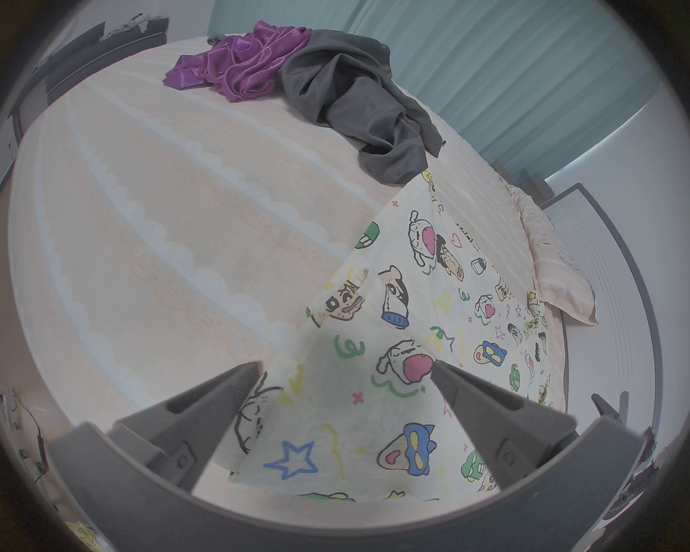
<question>the depth at point (319,272)? (in metres) Round it.</question>
<answer>0.13 metres.</answer>
<question>Is point (177,229) nearer the camera than point (501,307), or is it the reverse?</question>
<answer>Point (177,229).</answer>
<question>So is point (243,143) further from the camera than 0.3 metres, would you say? Reply YES or NO.</question>
<answer>NO.</answer>
<question>Which of point (481,317) and point (480,129) is at the greater distance from the camera?</question>
<answer>Point (480,129).</answer>
<question>Is the gap between the camera and point (386,301) smaller than 0.07 metres? Reply YES or NO.</question>
<answer>NO.</answer>
